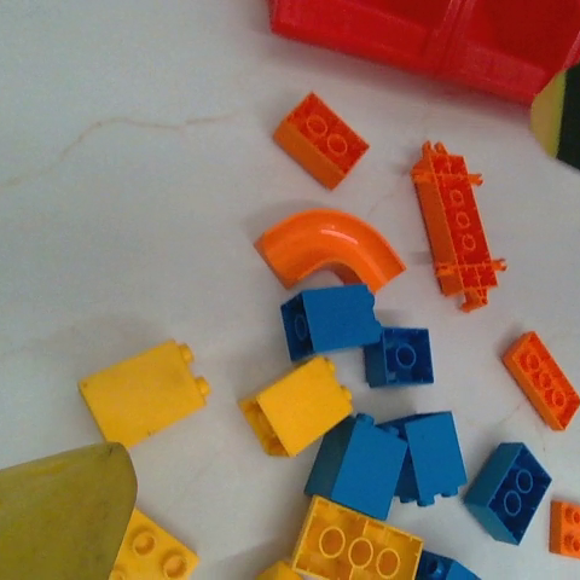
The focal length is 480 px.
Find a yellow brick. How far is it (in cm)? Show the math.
Pixel: (137, 398)
Opposite edges: (129, 359), (163, 427)
Size in the image = sqrt((163 - 129)^2 + (427 - 359)^2) = 76 px
Actual size ≈ 3.0 cm
Distance from the camera = focal length * actual size / size in the image = 480 * 3.0 / 76 = 18.9 cm
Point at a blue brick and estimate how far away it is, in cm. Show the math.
Pixel: (357, 468)
Opposite edges: (345, 505), (373, 424)
Size in the image = sqrt((373 - 345)^2 + (505 - 424)^2) = 86 px
Actual size ≈ 3.9 cm
Distance from the camera = focal length * actual size / size in the image = 480 * 3.9 / 86 = 21.8 cm
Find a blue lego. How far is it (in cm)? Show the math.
Pixel: (504, 496)
Opposite edges: (487, 529), (528, 450)
Size in the image = sqrt((528 - 487)^2 + (529 - 450)^2) = 89 px
Actual size ≈ 5.2 cm
Distance from the camera = focal length * actual size / size in the image = 480 * 5.2 / 89 = 28.0 cm
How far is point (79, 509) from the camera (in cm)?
7.9
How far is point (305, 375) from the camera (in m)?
0.221
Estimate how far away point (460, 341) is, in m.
0.314
